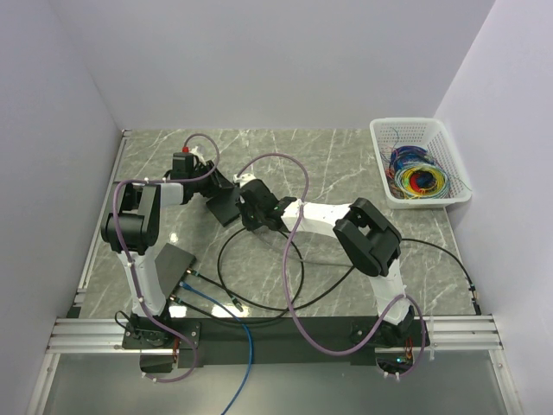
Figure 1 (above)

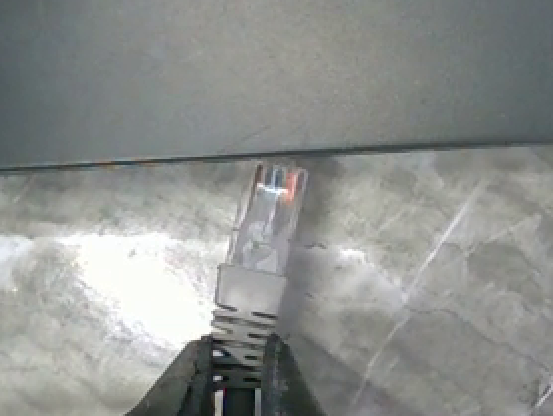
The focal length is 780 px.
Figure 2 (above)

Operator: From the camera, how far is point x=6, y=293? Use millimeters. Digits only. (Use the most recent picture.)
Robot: 175
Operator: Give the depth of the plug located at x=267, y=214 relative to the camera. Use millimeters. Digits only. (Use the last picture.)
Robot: 152
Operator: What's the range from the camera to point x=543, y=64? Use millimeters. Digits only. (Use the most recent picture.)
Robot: 135
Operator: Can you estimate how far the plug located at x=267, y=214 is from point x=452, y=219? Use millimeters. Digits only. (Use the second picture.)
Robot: 38
